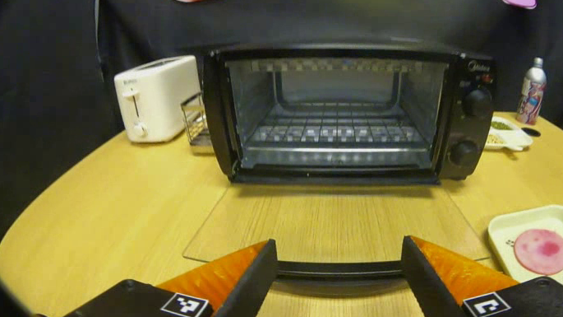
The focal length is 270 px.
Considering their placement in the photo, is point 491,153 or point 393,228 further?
point 491,153

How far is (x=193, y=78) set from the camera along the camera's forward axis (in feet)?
1.88

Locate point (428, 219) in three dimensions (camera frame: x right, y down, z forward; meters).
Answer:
(0.160, 0.083, 0.255)

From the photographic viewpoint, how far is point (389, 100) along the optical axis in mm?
450

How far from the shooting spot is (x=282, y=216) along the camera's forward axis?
0.30m

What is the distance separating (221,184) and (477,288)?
0.33 meters

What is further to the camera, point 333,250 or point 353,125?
point 353,125

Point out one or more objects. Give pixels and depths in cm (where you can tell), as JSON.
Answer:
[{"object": "oven", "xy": [346, 115], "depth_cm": 43.1}, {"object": "pink slice", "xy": [542, 252], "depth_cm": 15.6}, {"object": "table", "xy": [108, 220]}]

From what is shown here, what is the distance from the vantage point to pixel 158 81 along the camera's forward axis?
0.43 m

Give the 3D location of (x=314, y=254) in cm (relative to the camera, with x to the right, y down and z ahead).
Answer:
(2.8, 10.7, 24.2)

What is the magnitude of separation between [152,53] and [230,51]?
22.69 inches

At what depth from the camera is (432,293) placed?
0.08 meters

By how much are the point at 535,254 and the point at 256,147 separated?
365 mm

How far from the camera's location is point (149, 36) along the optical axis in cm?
63.9

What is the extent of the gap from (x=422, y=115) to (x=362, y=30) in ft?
1.28

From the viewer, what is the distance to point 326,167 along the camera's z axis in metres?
0.32

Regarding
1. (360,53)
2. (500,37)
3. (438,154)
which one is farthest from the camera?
(500,37)

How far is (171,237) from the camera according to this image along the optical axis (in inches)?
10.87
